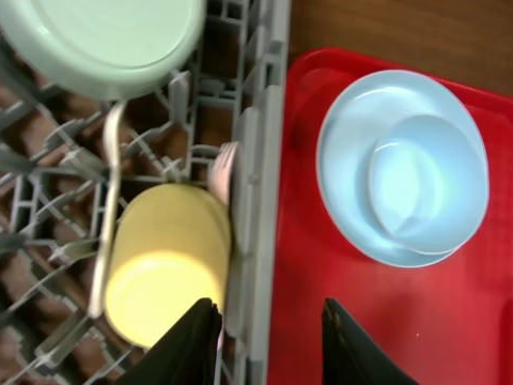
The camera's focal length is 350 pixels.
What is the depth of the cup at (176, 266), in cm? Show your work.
Physical size ≈ 6.2 cm
Edges: (111, 259), (226, 273)
Size in pixels = √((226 - 111)² + (273 - 259)²) = 116 px
Distance = focal length · physical size / size in pixels = 350 · 6.2 / 116 = 18.7 cm
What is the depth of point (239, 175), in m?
0.250
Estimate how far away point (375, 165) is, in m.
0.330
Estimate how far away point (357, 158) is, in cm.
32.3
